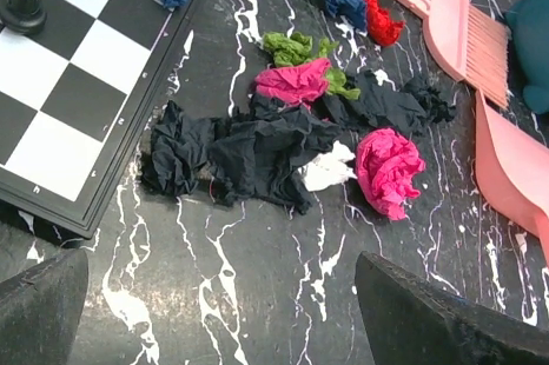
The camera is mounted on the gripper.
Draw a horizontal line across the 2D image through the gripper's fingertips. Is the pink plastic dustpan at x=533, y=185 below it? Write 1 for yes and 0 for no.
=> 0
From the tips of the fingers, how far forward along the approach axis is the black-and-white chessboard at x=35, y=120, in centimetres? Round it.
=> approximately 10 cm
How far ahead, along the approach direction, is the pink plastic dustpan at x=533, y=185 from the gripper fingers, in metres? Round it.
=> approximately 0.23 m
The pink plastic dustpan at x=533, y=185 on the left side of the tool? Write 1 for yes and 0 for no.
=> 0
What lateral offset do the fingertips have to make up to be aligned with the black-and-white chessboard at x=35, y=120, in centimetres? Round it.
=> 9 cm to the left
